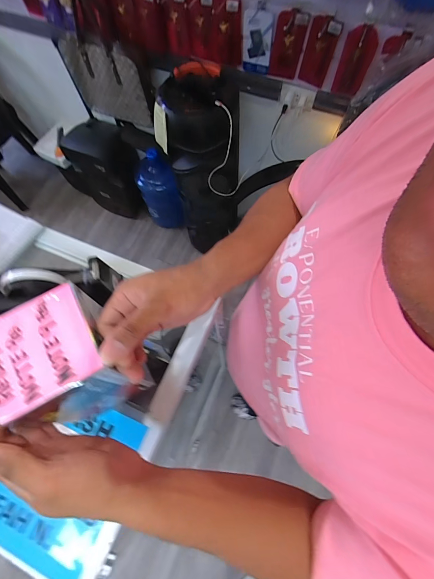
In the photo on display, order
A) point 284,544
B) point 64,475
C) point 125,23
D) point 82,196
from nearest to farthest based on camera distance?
point 64,475
point 284,544
point 125,23
point 82,196

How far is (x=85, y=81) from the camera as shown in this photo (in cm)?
105.5

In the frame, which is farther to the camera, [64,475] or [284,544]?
[284,544]

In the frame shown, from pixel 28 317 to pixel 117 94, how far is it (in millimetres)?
1147

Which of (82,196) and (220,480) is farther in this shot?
(82,196)

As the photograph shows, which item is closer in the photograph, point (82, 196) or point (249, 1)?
point (249, 1)

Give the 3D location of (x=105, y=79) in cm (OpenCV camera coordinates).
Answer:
(-41.5, -77.9, 103.2)

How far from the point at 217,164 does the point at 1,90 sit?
1285mm

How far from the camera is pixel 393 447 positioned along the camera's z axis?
7.23 inches

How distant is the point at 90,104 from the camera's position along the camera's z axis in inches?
46.14

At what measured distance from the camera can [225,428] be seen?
4.251 ft

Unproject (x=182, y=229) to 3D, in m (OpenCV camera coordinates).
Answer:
(-0.216, -0.376, 1.736)

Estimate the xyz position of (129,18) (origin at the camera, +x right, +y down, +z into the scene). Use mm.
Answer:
(-273, -849, 870)

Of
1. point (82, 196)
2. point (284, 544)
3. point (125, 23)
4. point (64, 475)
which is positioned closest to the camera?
point (64, 475)

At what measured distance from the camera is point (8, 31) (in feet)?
3.745

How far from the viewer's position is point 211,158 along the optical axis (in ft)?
3.145

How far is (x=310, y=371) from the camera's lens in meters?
0.240

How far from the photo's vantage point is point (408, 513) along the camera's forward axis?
0.584ft

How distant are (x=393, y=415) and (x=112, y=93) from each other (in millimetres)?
1338

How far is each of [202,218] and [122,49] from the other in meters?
0.649

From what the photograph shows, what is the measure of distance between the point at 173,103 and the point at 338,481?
1.010 metres

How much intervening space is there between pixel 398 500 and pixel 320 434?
64 mm

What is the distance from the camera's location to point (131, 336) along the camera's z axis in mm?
244
